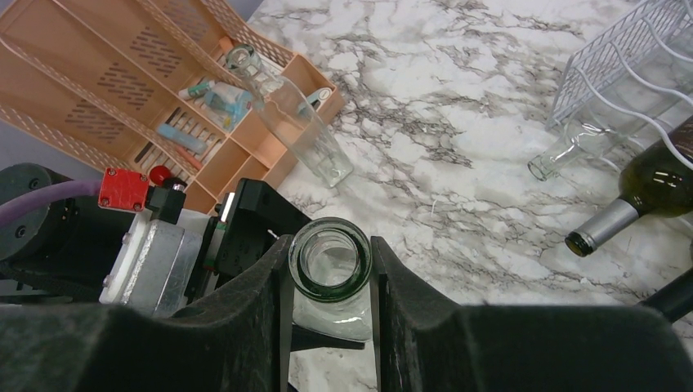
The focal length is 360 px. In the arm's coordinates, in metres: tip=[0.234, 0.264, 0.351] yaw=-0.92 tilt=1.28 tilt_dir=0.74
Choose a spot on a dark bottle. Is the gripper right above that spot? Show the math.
Dark bottle: pixel (655, 192)
Where the gripper would land: (335, 243)
Gap right in the picture ~ 0.245 m
Gap up in the picture ~ 0.100 m
Picture right, in the arm's axes = (cos(yaw), sin(yaw)) = (cos(-0.92), sin(-0.92)) = (0.606, -0.796)
Picture up, in the arm's axes = (-sin(yaw), cos(yaw)) = (0.796, 0.606)
Move = gap right * picture right + gap up * picture up = 0.245 * (0.606, -0.796) + 0.100 * (0.796, 0.606) = (0.228, -0.134) m
Target = tip + move = (0.234, 0.264) + (0.228, -0.134) = (0.462, 0.130) m
Distance to move = sqrt(0.228**2 + (-0.134)**2) = 0.264 m
Lined up (within 0.02 m)? 0.264 >= 0.02, so no
